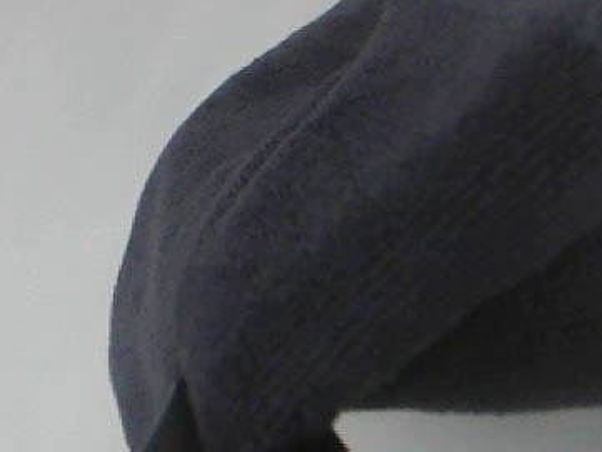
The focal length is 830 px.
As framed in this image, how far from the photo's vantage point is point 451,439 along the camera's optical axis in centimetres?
33.9

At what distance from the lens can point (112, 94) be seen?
15.27 inches

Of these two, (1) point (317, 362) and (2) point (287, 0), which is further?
(2) point (287, 0)

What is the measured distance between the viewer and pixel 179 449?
0.094 metres

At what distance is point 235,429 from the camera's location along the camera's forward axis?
9.7 cm

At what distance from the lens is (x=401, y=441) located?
343 mm

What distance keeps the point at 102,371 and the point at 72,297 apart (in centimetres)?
3.7

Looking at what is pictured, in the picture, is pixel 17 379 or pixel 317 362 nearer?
pixel 317 362

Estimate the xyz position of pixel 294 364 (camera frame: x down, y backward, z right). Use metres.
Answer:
(0.016, -0.097, -0.001)

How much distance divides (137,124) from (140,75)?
2.3 centimetres

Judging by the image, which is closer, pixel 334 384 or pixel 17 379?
pixel 334 384

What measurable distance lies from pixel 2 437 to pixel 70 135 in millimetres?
144

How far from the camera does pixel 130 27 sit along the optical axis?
39.1 centimetres

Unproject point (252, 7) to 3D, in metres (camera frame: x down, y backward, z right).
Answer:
(-0.099, -0.378, -0.022)

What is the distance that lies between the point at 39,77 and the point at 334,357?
34.0 centimetres

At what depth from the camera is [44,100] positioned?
395 millimetres

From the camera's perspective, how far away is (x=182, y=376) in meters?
0.108

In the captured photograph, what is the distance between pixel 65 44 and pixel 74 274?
0.368 feet

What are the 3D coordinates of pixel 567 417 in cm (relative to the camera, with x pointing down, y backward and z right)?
(7.3, -33.2, 10.1)

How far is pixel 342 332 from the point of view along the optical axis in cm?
9.7
